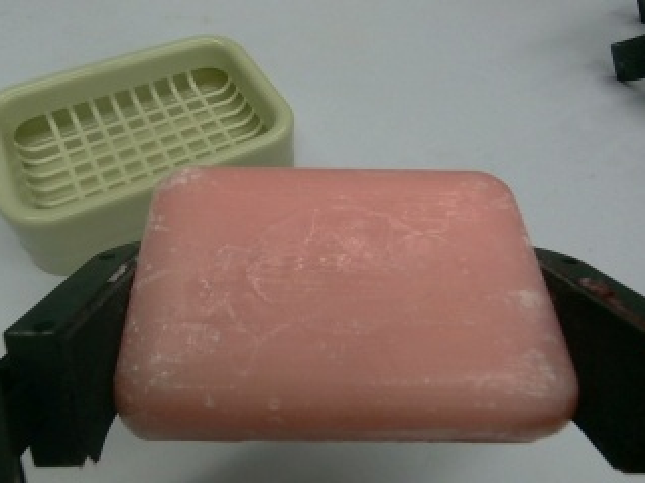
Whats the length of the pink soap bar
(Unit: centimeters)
7.0cm.
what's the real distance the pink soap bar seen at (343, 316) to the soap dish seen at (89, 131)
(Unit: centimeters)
17.6cm.
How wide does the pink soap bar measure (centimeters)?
4.8cm.
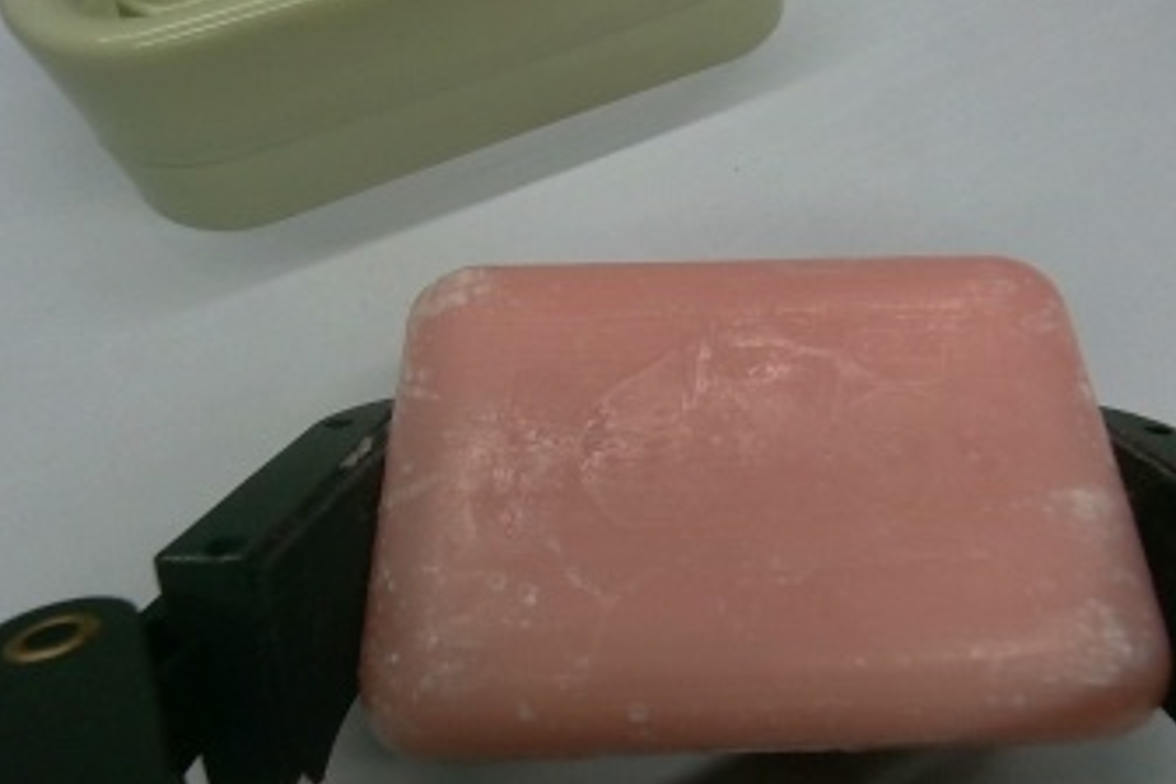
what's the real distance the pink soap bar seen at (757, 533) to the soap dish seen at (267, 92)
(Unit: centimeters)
9.5cm.
